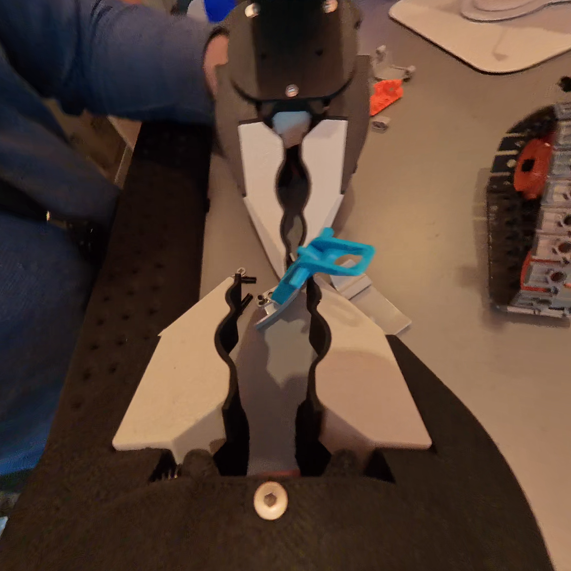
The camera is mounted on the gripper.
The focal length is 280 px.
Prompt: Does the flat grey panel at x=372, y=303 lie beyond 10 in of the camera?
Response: No.

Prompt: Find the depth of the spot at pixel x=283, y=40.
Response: 6.5 in.

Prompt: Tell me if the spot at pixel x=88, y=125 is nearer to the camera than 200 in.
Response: Yes.

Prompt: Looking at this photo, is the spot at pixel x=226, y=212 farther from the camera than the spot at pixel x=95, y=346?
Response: Yes.

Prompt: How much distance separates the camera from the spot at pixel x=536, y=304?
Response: 5.7 in.

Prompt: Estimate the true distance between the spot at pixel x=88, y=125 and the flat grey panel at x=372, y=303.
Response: 113.8 in.

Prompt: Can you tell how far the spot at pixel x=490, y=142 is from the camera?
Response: 9.7 in.

